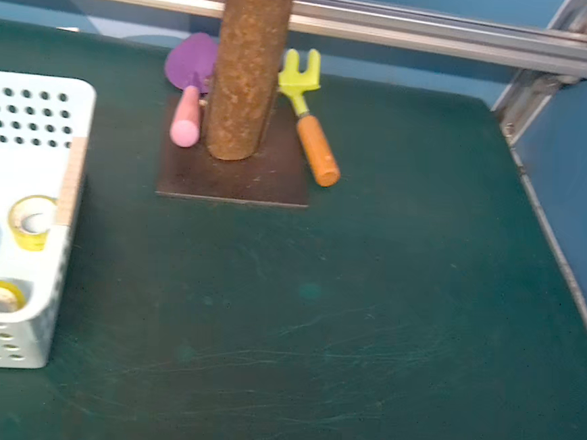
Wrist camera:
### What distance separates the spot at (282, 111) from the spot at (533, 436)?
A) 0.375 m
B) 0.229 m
A

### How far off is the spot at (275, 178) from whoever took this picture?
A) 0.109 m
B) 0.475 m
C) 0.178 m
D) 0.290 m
B

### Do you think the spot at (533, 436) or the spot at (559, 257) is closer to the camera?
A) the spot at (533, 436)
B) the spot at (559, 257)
A

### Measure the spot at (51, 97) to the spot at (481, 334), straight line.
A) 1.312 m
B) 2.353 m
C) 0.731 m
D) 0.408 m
D

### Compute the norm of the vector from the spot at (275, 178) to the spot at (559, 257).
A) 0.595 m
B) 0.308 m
B

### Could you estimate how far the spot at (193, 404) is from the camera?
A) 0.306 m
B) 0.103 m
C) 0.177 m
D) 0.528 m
A

